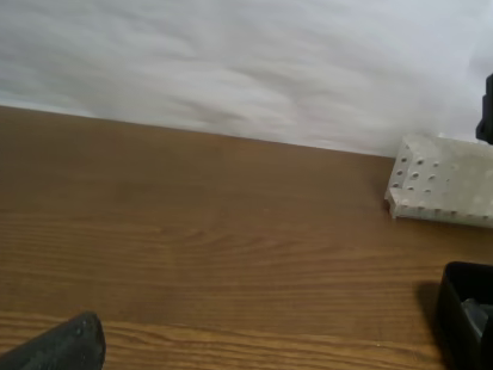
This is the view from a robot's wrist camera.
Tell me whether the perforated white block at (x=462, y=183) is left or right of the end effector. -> Right
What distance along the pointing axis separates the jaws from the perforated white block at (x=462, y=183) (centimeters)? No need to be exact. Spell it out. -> Thirty-six centimetres
